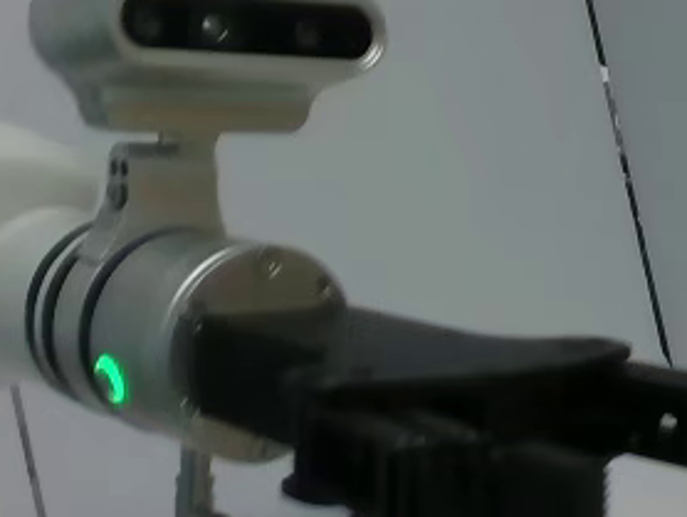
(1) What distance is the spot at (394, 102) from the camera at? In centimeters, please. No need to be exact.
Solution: Approximately 91cm.
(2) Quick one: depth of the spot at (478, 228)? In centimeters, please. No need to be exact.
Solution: That's 93cm.
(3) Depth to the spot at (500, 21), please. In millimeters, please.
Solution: Roughly 932mm from the viewpoint.
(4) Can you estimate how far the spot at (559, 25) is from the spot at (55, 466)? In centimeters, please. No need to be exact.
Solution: Approximately 41cm.
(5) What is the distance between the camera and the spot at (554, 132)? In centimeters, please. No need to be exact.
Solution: I'd say 94cm.
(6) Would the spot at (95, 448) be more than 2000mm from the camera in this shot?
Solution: No.
